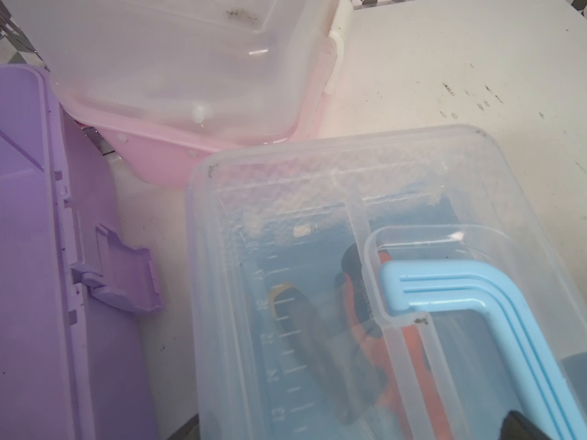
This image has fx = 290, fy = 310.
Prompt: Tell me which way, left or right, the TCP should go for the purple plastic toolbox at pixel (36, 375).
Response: left

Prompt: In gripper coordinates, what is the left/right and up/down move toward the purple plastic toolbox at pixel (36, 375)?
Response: 7.7 inches to the left / 2.5 inches down

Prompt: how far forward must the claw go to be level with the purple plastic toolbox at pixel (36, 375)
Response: 2.8 inches

